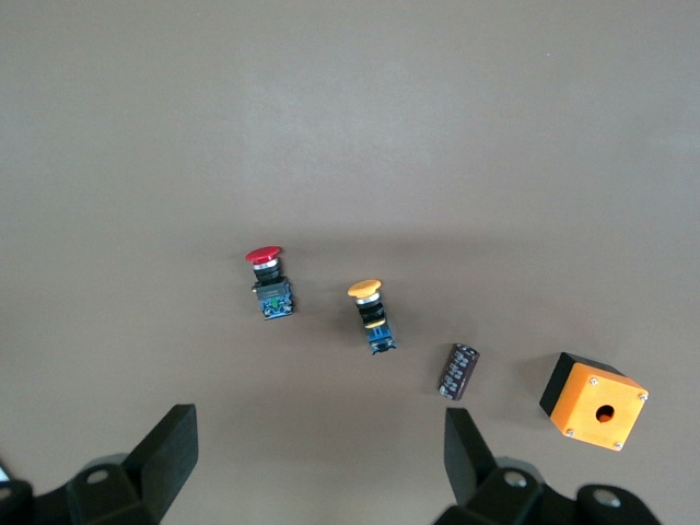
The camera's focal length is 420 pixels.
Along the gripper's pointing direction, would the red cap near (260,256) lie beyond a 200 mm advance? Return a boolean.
true

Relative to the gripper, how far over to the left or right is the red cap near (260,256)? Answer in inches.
3.4 left

